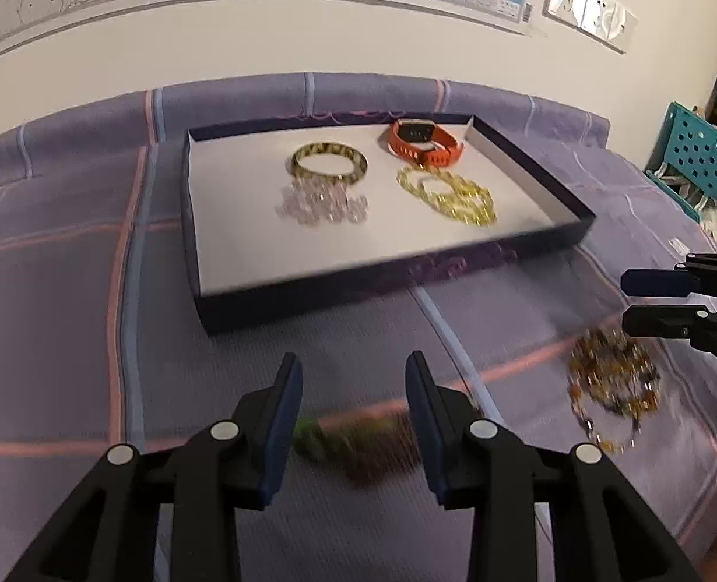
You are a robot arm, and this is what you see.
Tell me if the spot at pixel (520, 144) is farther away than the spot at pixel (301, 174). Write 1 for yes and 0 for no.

1

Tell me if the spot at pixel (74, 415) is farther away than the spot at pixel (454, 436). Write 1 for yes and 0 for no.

1

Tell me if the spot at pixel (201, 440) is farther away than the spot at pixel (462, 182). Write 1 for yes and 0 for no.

0

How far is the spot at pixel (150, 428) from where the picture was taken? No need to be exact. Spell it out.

thirteen centimetres

